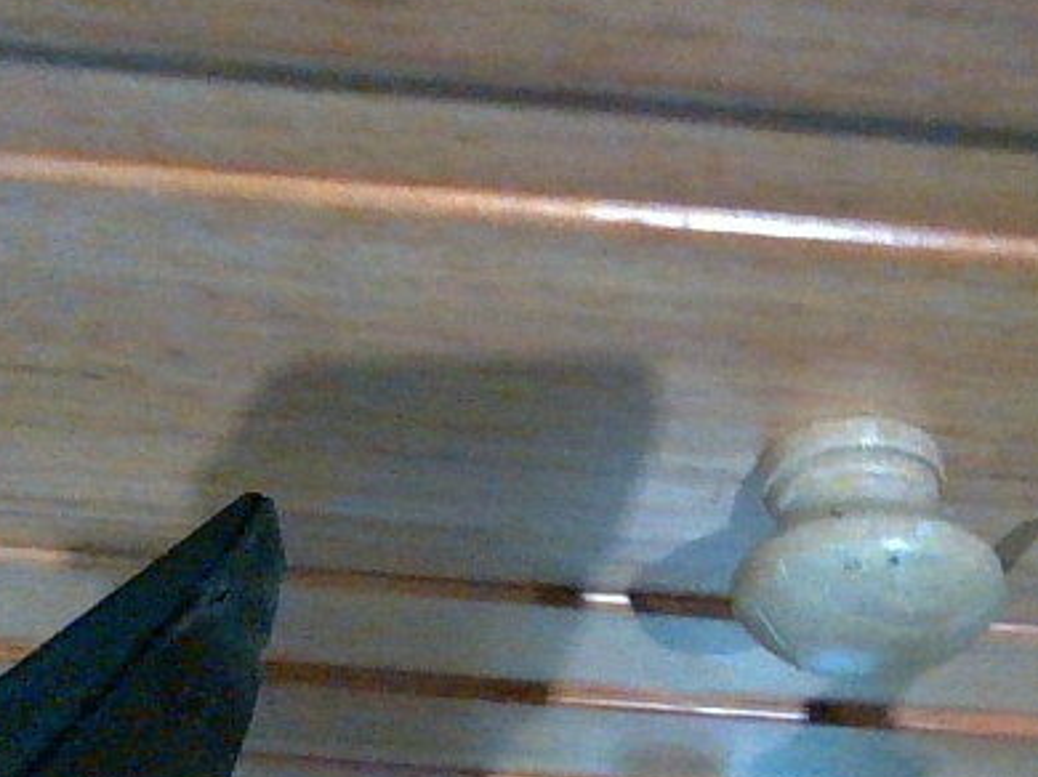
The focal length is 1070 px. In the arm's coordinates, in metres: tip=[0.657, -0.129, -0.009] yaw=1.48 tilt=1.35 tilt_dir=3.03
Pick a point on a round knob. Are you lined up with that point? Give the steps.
Round knob: at (866, 554)
Where the gripper would land if lowered straight down: (698, 542)
Error right in the picture ≈ 0.012 m
Error up in the picture ≈ -0.009 m
Picture right, in the arm's axes = (cos(yaw), sin(yaw)) = (cos(1.48), sin(1.48)) = (0.091, 0.996)
Picture up, in the arm's axes = (-sin(yaw), cos(yaw)) = (-0.996, 0.091)
Move = error right × picture right + error up × picture up = 0.012 × (0.091, 0.996) + (-0.009) × (-0.996, 0.091) = (0.010, 0.011) m
Target = tip + move = (0.657, -0.129) + (0.010, 0.011) = (0.667, -0.118) m
Distance to move = √(0.010² + 0.011²) = 0.015 m
Lined up (within 0.02 m)? 0.015 < 0.02, so yes
